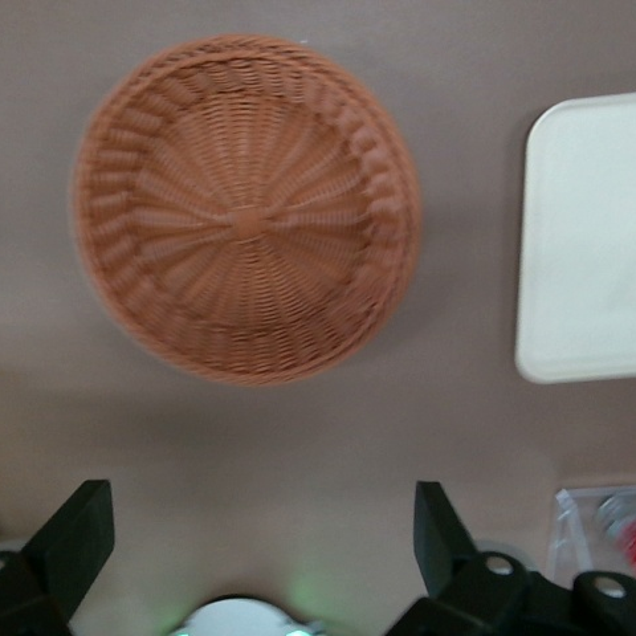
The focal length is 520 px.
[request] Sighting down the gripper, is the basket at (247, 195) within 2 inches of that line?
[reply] No
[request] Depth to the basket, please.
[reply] Approx. 18.4 inches
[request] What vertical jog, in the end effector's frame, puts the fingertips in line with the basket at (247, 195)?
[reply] 4.6 inches up
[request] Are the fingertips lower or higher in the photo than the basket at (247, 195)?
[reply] Lower
